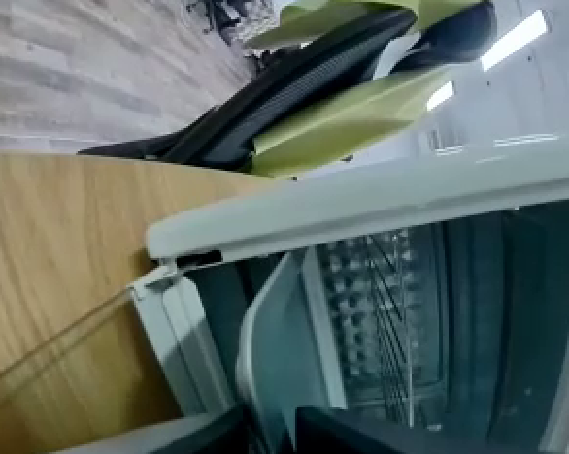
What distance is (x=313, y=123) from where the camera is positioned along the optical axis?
0.466 metres

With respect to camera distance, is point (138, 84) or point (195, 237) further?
point (138, 84)

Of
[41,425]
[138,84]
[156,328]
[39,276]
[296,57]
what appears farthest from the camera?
[138,84]

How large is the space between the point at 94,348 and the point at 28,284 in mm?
45

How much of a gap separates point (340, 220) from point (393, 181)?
27 millimetres

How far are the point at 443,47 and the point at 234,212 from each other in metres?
0.438

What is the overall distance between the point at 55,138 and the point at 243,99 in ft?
3.382

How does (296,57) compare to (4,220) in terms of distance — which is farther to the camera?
(296,57)

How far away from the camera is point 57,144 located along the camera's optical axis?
958mm

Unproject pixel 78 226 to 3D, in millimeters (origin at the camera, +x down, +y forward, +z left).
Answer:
(-3, 131, 104)

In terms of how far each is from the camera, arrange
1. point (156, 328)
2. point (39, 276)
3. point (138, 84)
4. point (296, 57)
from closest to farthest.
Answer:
point (39, 276) → point (156, 328) → point (296, 57) → point (138, 84)

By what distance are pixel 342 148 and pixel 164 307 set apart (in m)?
0.536

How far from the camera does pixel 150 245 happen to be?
14.6cm

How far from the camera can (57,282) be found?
11.1cm

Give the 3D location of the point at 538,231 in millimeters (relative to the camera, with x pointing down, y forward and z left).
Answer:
(-2, 158, -164)

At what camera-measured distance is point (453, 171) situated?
0.113 meters

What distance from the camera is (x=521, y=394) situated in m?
0.177

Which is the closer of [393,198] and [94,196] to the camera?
[393,198]

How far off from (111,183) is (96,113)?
139.4 centimetres

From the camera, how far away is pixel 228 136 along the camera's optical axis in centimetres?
38.8

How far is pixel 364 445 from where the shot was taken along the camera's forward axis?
0.202 feet

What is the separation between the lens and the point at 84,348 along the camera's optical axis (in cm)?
11.4

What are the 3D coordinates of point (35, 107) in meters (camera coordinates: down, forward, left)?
(-0.482, 0.878, 0.912)
